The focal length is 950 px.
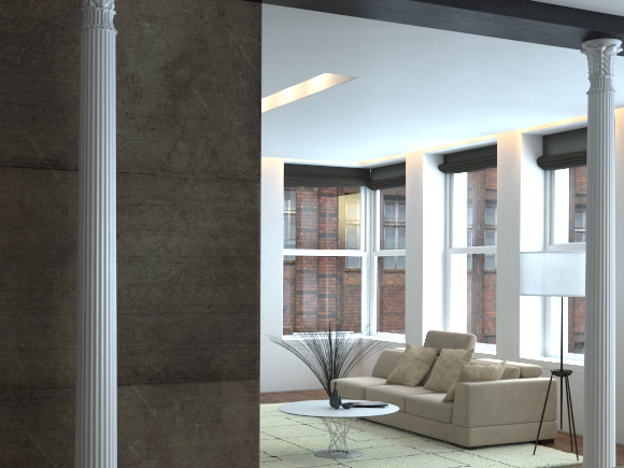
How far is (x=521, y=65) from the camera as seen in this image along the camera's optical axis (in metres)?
6.69

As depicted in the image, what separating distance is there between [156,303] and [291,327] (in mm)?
8198

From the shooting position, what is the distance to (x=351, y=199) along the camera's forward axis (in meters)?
13.2

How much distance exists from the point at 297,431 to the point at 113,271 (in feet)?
17.0

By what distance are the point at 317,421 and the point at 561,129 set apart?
12.6 feet

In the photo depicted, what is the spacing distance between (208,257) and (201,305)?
236 millimetres

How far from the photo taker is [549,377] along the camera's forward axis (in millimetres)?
9378

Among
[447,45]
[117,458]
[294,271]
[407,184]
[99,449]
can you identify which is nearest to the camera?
[99,449]

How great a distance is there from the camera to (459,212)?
1147 cm

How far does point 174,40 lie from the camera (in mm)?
4689

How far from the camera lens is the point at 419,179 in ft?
38.1

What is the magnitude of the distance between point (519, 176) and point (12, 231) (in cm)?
661

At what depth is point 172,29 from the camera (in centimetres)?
469

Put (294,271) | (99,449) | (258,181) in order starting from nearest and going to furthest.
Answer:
(99,449)
(258,181)
(294,271)

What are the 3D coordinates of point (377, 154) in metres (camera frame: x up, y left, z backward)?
(0.97, -0.80, -11.70)

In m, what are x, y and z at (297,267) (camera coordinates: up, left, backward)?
(-0.45, 0.19, -12.80)

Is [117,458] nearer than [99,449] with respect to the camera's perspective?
No

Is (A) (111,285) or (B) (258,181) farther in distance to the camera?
(B) (258,181)

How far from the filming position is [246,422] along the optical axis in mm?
4783

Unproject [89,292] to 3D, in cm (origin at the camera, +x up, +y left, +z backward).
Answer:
(-25, 97, -417)

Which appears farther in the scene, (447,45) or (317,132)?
(317,132)

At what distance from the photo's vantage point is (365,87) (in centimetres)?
754

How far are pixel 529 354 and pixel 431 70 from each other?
409 centimetres
